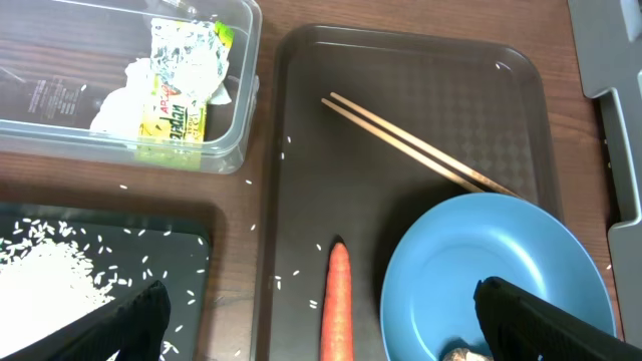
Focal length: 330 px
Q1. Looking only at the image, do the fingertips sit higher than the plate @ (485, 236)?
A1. no

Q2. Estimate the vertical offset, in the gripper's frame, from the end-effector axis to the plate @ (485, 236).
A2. 114 mm down

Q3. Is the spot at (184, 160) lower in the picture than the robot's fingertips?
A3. no

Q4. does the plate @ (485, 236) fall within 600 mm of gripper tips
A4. yes

